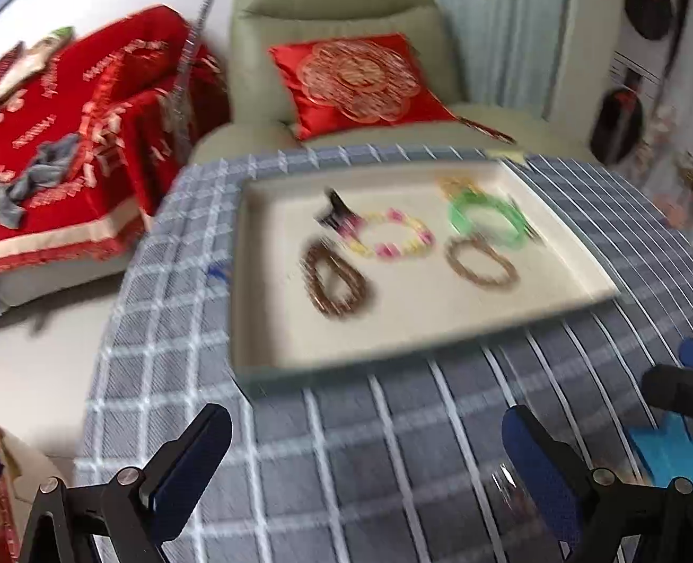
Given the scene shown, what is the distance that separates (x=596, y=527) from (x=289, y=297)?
218 millimetres

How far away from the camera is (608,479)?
52 mm

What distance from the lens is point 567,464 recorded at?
2.45 inches

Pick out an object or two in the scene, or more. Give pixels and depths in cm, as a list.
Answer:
- black clip (334, 210): 27.2 cm

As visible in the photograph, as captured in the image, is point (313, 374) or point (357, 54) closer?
point (313, 374)

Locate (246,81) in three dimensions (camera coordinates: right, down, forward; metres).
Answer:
(-0.311, -0.617, 0.838)

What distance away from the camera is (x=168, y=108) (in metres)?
0.717

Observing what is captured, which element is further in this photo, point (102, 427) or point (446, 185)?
point (446, 185)

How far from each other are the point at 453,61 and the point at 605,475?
1284 mm

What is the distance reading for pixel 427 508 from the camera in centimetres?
13.4

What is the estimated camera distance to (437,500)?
5.37 inches

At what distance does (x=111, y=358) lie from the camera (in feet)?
0.647

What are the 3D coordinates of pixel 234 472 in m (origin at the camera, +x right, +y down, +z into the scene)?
(-0.064, 0.103, 0.150)

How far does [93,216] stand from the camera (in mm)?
647

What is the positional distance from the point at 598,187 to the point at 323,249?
451 mm

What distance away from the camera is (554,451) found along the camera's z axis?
0.225ft

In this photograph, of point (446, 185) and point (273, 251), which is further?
point (446, 185)

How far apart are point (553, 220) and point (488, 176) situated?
101mm
